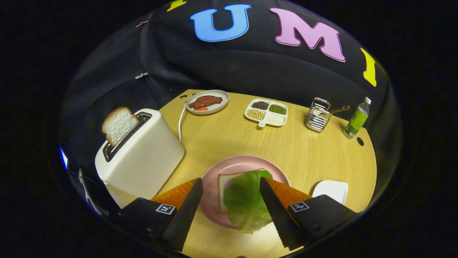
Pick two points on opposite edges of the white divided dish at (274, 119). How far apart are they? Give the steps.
Actual span ≈ 16.6 cm
Opposite edges: (245, 109), (287, 118)
Span in the image = √((287 - 245)² + (118 - 109)²) = 43 px
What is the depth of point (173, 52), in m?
0.52
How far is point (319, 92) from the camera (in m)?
0.44
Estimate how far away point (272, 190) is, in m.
0.11
